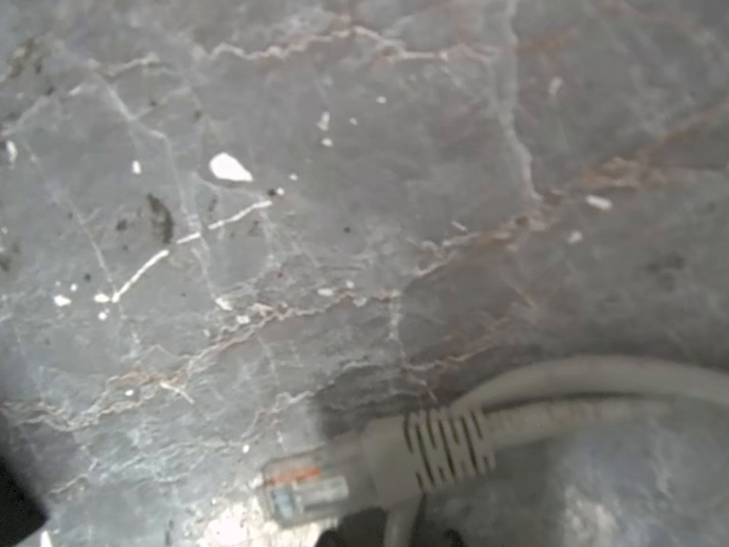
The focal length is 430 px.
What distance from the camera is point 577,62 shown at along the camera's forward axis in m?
0.08

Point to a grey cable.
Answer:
[668,384]

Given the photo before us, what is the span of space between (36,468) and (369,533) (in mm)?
85

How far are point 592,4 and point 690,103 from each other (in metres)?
0.02

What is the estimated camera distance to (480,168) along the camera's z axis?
8.5 centimetres

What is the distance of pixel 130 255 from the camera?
0.10 metres

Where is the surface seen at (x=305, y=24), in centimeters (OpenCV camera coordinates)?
(-1.1, -4.6, 9.0)

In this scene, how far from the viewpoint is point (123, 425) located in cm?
10.5

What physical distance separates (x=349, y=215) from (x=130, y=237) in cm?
5.0

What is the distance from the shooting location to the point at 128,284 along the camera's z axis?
0.10 meters

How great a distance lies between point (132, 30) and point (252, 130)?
3.2cm

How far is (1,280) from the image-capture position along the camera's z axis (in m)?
0.11

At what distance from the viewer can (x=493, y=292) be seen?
8.6 centimetres

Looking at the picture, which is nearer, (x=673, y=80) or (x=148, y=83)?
(x=673, y=80)

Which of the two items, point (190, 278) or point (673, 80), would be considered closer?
point (673, 80)

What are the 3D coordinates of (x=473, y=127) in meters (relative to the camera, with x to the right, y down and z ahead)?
(0.021, -0.026, 0.085)

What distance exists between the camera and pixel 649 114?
78mm
